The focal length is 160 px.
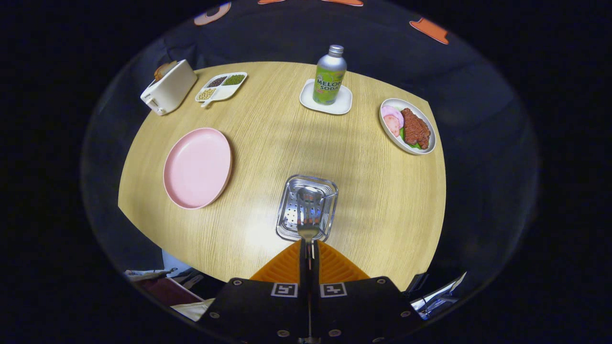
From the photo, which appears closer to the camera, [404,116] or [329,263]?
[329,263]

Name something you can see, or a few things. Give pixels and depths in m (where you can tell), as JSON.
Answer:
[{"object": "wire cutlery holder", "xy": [307, 208]}, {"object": "utensil", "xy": [308, 232]}, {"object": "pink plate", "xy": [197, 167], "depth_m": 0.294}]

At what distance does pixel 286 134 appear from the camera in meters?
0.338

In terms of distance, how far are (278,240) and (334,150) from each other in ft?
0.801

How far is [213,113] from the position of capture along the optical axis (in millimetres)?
339

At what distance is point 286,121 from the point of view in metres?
0.347

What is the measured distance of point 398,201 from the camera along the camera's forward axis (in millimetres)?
315

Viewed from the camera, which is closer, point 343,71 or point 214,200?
point 343,71

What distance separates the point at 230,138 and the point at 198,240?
279 mm

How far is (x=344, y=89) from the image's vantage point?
37.5 centimetres

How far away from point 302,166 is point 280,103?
0.688 ft

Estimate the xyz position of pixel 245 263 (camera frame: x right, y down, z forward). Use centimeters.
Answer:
(-12.9, 19.8, 25.4)

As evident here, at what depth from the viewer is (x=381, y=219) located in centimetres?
30.2

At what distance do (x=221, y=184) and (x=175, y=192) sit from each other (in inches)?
5.37

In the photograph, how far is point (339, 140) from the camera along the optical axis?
343 mm

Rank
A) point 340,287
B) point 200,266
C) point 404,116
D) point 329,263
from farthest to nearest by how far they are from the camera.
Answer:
point 404,116
point 200,266
point 329,263
point 340,287

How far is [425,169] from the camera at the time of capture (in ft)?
1.123

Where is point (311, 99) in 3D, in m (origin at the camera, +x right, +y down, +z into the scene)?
(0.005, -0.236, 0.362)
